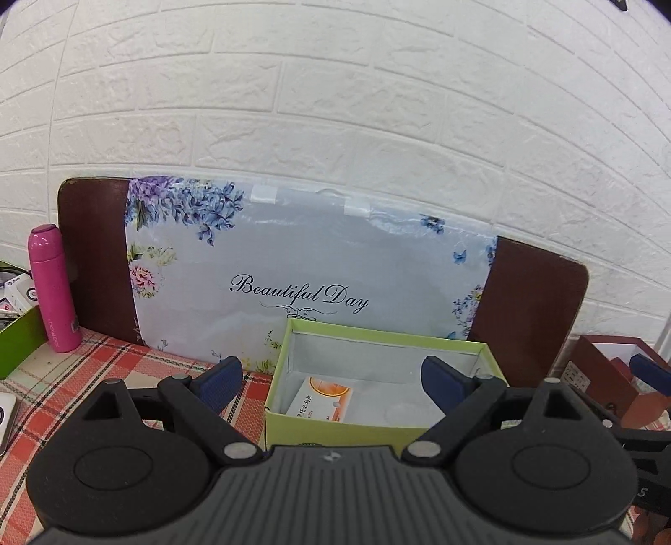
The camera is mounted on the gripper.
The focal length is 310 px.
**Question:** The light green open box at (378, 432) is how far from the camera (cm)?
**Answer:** 26 centimetres

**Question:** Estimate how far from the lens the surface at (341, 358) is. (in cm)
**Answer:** 41 centimetres

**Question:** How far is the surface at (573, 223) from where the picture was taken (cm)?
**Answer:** 36 centimetres

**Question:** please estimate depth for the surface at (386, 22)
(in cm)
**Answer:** 27 centimetres

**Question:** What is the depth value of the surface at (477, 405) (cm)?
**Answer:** 8 centimetres

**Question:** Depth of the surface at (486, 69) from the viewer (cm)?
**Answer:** 29 centimetres

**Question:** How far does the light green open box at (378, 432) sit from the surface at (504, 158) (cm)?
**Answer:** 36 centimetres

